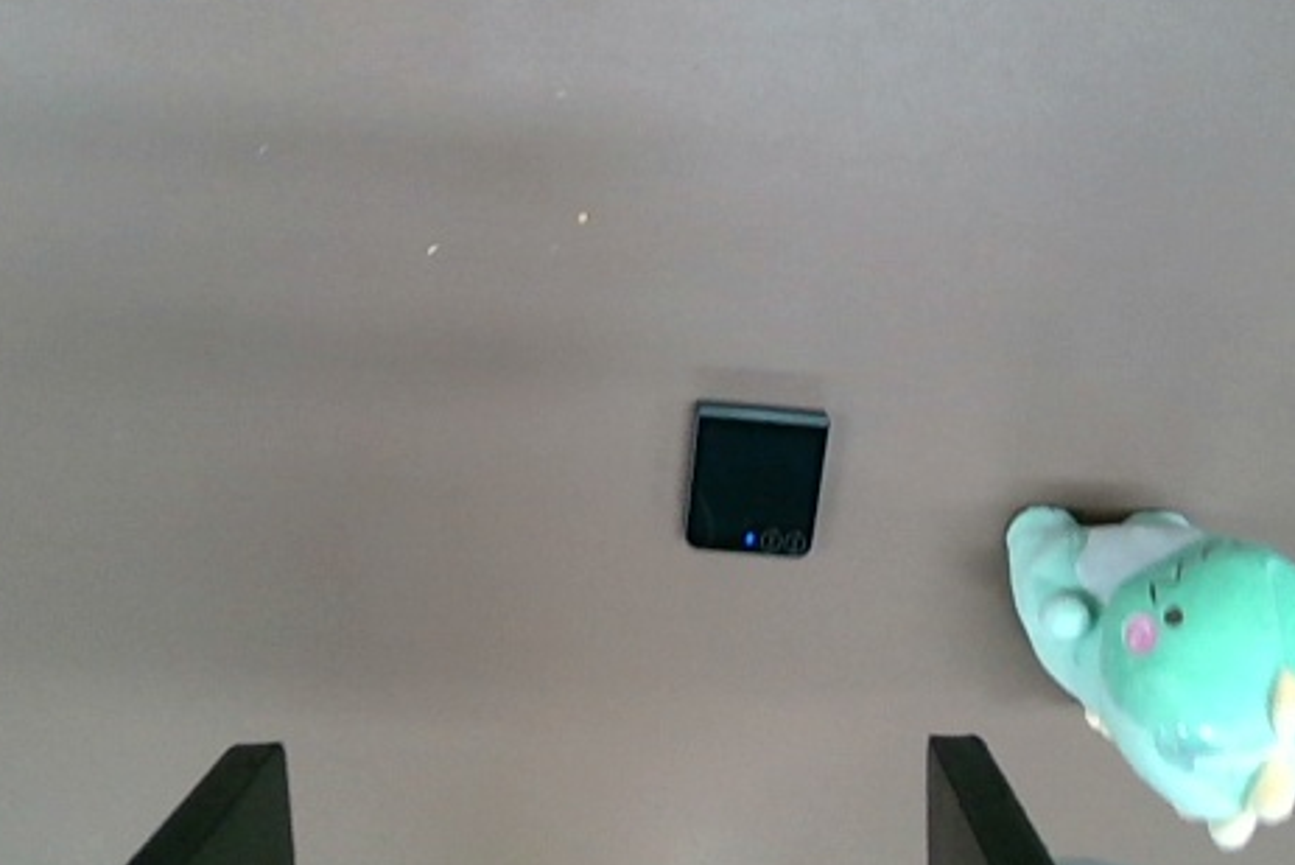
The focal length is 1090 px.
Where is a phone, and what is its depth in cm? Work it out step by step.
Position in the image: (753, 480)
Edges: (749, 551), (762, 406)
Apparent span = √((762 − 749)² + (551 − 406)²) = 146 px
Physical span ≈ 8.4 cm
Depth = focal length × physical span ÷ apparent span = 1090 × 8.4 ÷ 146 = 62.7 cm
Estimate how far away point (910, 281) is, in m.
0.573
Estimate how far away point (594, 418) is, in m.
0.593
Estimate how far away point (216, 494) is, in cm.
60.3
